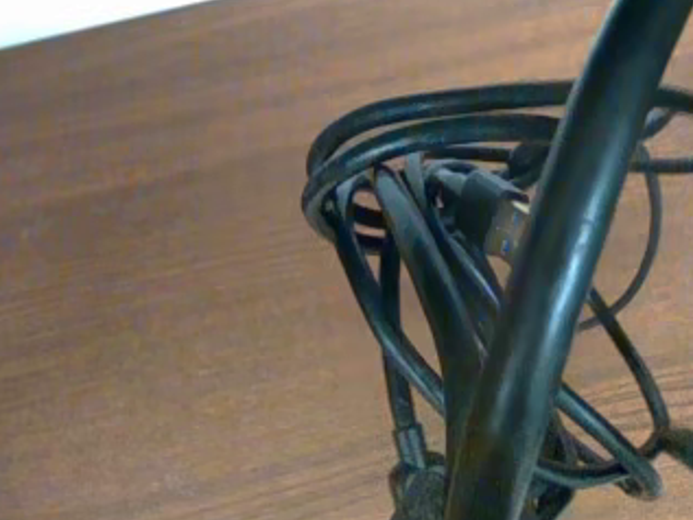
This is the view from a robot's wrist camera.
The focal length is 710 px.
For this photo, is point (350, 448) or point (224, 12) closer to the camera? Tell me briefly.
Going with point (350, 448).

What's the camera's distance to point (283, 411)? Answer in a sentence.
Point (283, 411) sits about 51.6 centimeters away.

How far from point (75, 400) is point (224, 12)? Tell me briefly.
32.8 centimeters or so.

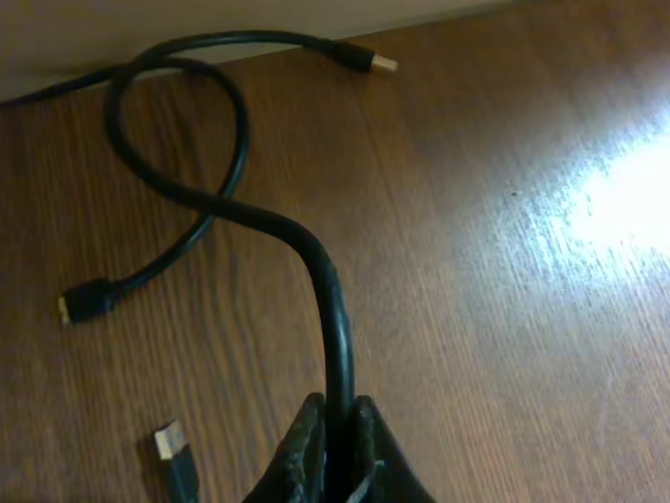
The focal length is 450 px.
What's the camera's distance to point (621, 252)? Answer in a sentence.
Point (621, 252) sits about 23.0 centimeters away.

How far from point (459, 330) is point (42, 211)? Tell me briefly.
20.8 centimeters or so.

